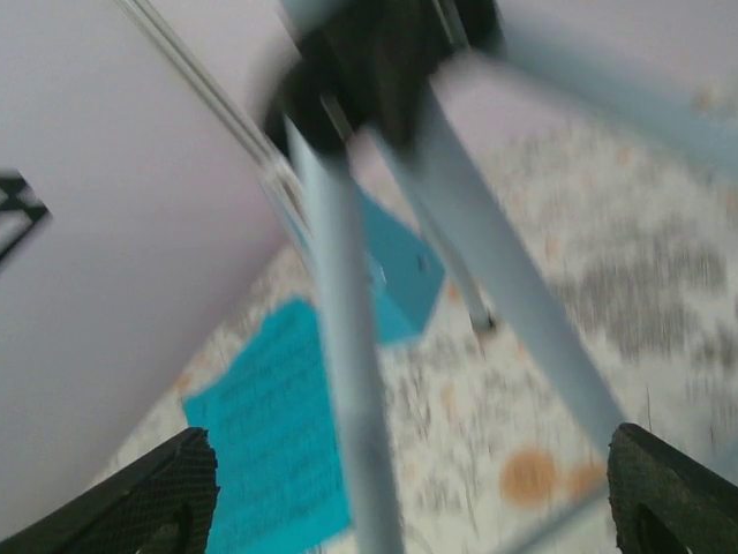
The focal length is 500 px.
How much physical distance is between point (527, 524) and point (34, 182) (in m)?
0.75

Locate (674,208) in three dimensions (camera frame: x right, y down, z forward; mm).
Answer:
(250, -56, 387)

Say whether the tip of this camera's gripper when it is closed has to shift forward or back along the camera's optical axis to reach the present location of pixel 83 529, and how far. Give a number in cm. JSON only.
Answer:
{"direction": "back", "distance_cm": 3.2}

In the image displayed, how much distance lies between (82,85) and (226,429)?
0.56 m

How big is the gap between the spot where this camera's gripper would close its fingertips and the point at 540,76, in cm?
9.5

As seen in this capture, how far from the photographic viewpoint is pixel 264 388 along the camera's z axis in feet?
1.87

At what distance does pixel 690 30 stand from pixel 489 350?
0.37 m

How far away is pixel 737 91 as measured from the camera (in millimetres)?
443

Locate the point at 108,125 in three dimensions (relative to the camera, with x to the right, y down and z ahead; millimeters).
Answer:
(-392, -229, 778)

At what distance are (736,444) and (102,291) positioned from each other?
78.2cm

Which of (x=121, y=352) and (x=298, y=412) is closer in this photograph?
(x=298, y=412)

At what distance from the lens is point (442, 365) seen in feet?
1.39

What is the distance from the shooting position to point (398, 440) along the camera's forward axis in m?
0.39

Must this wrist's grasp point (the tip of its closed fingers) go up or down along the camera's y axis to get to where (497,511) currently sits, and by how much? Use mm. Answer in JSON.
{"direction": "down", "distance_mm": 110}

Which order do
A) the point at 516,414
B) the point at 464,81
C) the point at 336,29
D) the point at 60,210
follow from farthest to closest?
1. the point at 60,210
2. the point at 464,81
3. the point at 516,414
4. the point at 336,29

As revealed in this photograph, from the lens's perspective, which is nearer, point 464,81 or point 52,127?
point 464,81

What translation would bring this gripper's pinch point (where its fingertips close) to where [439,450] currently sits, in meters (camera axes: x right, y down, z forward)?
(0.043, 0.093, 0.265)

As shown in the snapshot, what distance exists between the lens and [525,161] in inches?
23.50

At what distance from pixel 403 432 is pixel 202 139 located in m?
0.68

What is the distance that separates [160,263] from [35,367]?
0.22 metres

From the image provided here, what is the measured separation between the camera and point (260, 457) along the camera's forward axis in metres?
0.49

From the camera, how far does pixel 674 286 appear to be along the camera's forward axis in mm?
333

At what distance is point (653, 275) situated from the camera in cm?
35.2

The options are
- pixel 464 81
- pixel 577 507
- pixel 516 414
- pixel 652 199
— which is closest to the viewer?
pixel 577 507

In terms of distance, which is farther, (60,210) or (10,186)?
(60,210)

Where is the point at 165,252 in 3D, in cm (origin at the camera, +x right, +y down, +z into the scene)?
(-32.5, -4.0, 82.1)

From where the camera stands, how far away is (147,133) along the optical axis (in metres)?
0.81
